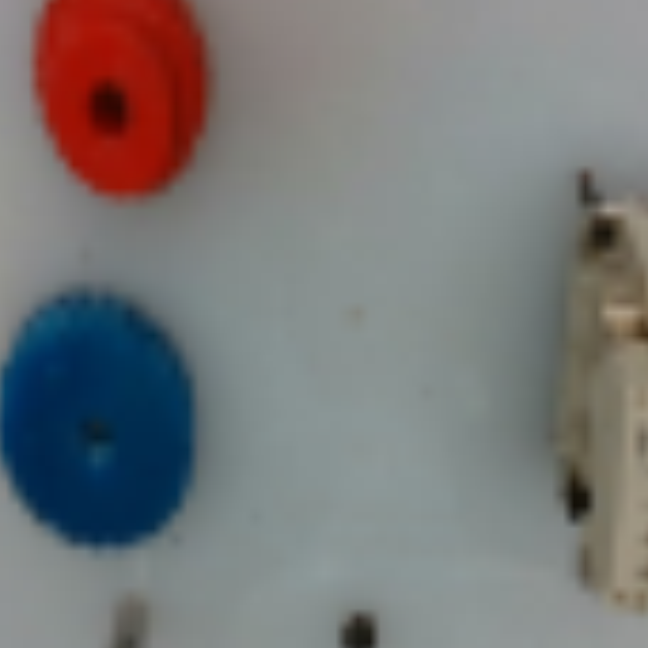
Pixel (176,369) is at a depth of 30.8 cm.
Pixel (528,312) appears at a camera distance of 28.6 cm.
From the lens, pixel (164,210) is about 29.2 cm away.
